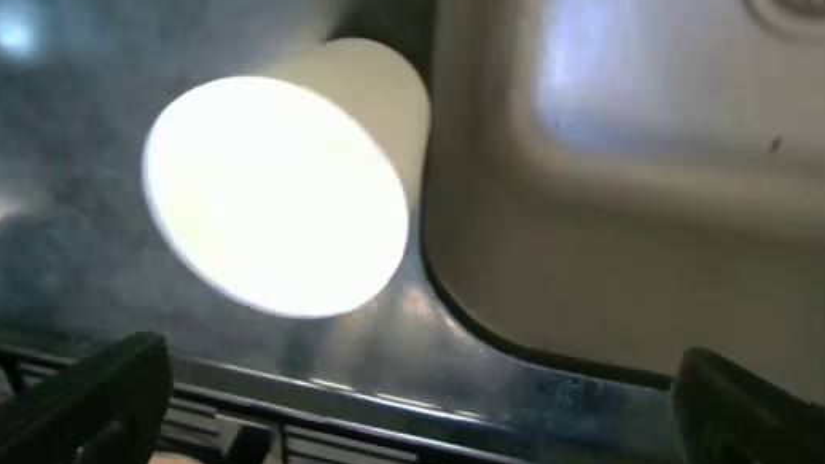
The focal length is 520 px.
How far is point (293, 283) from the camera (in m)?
0.139
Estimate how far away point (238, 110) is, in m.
0.123
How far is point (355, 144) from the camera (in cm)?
12.3
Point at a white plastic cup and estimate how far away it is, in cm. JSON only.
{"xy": [306, 120], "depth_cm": 12.2}
